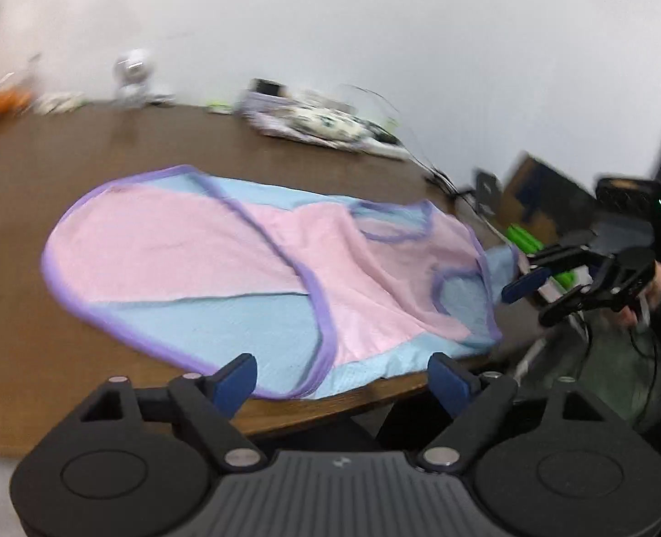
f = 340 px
Prompt: Which is at less depth: pixel (403, 50) or pixel (230, 70)?
A. pixel (403, 50)
B. pixel (230, 70)
Response: B

Prompt: Pixel (581, 49) closer than 15 inches to the lens?
A. No
B. Yes
Response: A

Prompt: Based on this photo, what's the distance between pixel (187, 305) and pixel (230, 70)?
A. 13.5 inches
B. 26.4 inches
Response: B

Prompt: How far off is pixel (187, 305) from whoever took this picture?
A. 7.8 inches
B. 4.8 inches
C. 3.0 inches
Response: A

Prompt: Please determine how far apart pixel (403, 50) and pixel (581, 49) are.
A. 31.5 inches
B. 16.7 inches
Response: A

Prompt: If I'm looking through this camera, how far away is pixel (297, 217)?
A. 13.4 inches
B. 25.7 inches
Response: A

Prompt: In this picture, how far from the camera is pixel (593, 149)?
A. 35.3 inches
B. 20.8 inches
Response: A

